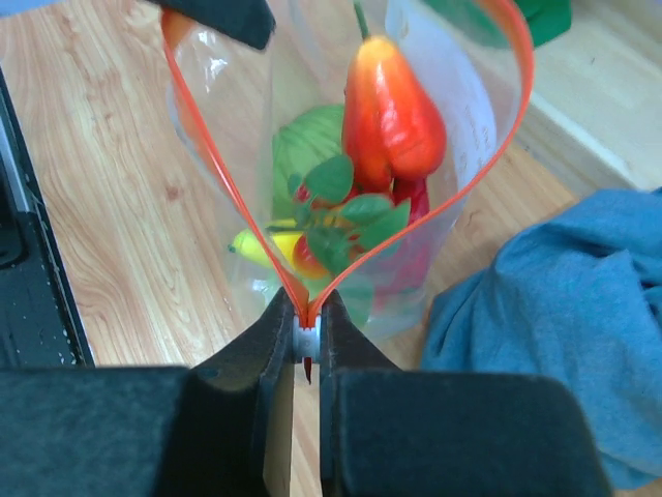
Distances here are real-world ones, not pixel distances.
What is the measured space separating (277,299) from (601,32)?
1.953ft

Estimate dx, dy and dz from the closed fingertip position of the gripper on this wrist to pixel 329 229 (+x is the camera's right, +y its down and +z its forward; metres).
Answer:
(0.007, -0.028, 0.052)

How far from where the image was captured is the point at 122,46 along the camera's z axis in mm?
486

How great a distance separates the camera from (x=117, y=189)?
1.320 feet

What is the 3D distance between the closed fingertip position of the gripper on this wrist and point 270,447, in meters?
0.09

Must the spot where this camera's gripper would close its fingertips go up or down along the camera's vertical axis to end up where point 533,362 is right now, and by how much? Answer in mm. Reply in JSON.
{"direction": "down", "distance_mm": 57}

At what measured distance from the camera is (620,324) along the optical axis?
215mm

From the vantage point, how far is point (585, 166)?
385 millimetres

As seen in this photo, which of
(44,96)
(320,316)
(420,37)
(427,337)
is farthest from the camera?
(44,96)

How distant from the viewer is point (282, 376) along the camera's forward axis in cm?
7.3

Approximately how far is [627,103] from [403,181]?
0.41 meters

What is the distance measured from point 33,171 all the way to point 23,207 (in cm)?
4.3

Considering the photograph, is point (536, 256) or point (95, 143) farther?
point (95, 143)

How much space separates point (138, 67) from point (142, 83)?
0.03 m

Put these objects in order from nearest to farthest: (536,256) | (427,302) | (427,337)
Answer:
1. (536,256)
2. (427,337)
3. (427,302)

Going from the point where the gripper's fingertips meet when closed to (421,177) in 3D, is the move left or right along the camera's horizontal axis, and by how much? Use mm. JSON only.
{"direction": "right", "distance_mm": 56}

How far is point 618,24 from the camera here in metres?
0.49

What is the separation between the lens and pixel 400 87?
201 mm

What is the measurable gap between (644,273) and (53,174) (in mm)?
521

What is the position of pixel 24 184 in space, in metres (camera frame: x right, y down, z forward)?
(-0.308, -0.062, 0.403)

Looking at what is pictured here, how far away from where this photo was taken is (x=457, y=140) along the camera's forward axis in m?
0.21

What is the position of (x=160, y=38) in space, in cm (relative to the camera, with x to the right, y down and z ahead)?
(-20.7, -25.6, 49.3)

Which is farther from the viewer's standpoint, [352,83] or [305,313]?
[352,83]

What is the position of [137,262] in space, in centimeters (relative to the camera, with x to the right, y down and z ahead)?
(-17.7, 1.5, 37.1)

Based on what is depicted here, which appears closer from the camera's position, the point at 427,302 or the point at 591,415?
the point at 591,415

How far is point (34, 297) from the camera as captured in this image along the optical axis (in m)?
0.35

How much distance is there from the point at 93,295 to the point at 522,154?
1.476 ft
